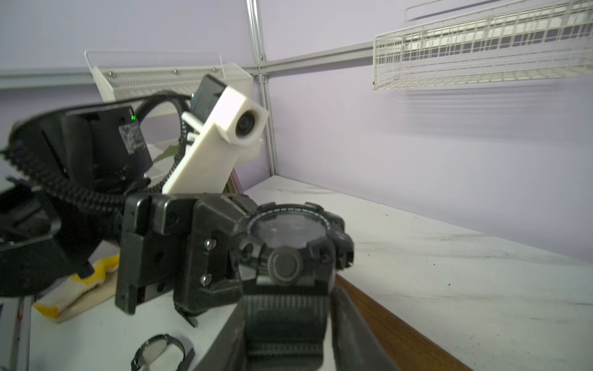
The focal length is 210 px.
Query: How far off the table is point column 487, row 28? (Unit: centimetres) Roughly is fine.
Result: approx. 38cm
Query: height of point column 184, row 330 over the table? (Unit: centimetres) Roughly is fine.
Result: approx. 0cm
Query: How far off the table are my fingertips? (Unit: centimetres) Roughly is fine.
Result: approx. 25cm
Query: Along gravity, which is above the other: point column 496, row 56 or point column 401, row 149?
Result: point column 496, row 56
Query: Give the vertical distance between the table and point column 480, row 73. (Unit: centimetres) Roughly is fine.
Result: approx. 31cm
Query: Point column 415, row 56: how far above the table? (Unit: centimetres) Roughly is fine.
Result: approx. 35cm
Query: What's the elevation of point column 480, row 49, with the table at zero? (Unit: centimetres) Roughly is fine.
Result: approx. 35cm
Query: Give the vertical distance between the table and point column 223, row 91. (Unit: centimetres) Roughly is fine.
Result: approx. 33cm
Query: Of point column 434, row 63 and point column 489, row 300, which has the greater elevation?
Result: point column 434, row 63
